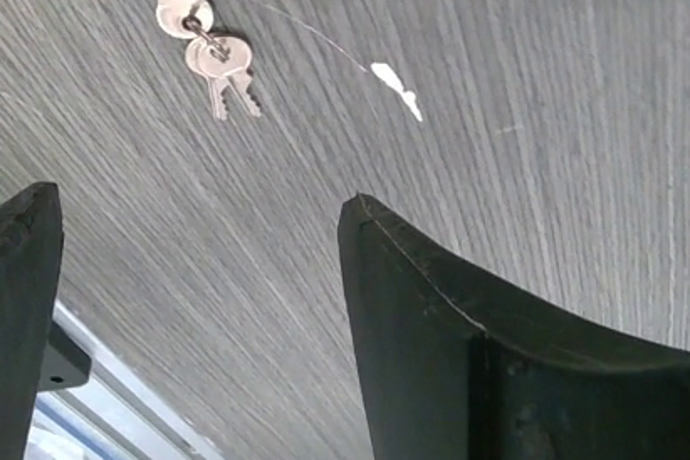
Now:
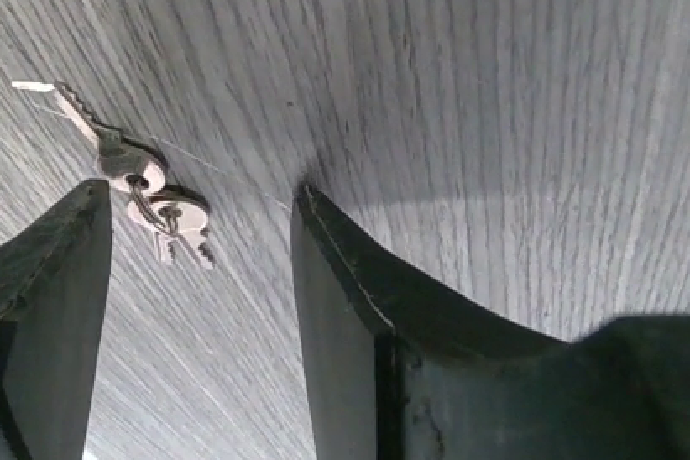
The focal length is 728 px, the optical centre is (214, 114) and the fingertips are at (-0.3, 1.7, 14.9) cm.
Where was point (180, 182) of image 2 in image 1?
[225, 21]
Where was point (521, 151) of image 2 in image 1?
out of view
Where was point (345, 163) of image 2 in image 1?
out of view
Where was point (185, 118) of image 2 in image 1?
out of view
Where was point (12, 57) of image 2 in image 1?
out of view
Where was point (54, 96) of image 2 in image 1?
out of view
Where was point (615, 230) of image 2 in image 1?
out of view
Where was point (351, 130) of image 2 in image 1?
out of view
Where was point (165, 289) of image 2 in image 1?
[223, 155]
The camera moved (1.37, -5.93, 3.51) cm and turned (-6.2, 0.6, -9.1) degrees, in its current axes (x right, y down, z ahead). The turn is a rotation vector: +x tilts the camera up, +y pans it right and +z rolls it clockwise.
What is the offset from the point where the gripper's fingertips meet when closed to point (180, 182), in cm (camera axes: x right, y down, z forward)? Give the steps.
Match in image 1: (225, 21)
Lens distortion: small
With the camera's turn undone = (225, 21) rotated by (6.2, -0.6, 9.1) degrees = (239, -58)
Shift in y = -58 - 182 = -240 px
Pixels from centre = -58 - 114 = -172 px
Depth = (focal length * move down - pixels from centre * move ahead) / shift = (728 * (-5.93) - (-172) * 3.51) / (-240) = (-4317.04 - (-603.72)) / (-240) = -3713.32 / (-240) = 15.5 cm
Right of the camera = (x - centre x) * depth / focal length = (180 - 214) * 15.5 / 728 = -0.7 cm
Down from the camera = (y - centre y) * depth / focal length = (182 - 114) * 15.5 / 728 = 1.4 cm
From the fingertips = (right, down, depth) - fingertips = (-0.7, 1.4, 15.5) - (-0.3, 1.7, 14.9) = (-0.4, -0.3, 0.6) cm
Is that point where the fingertips would close? maybe
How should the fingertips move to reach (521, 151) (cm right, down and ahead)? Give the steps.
Match in image 1: out of view, so can't triangulate
Depth ~ 13.1 cm
Right of the camera = (x - centre x) * depth / focal length = (521 - 214) * 13.1 / 728 = 5.5 cm
Down from the camera = (y - centre y) * depth / focal length = (151 - 114) * 13.1 / 728 = 0.7 cm
From the fingertips = (right, down, depth) - fingertips = (5.5, 0.7, 13.1) - (-0.3, 1.7, 14.9) = (5.8, -1.0, -1.8) cm
Is that point where the fingertips would close? no
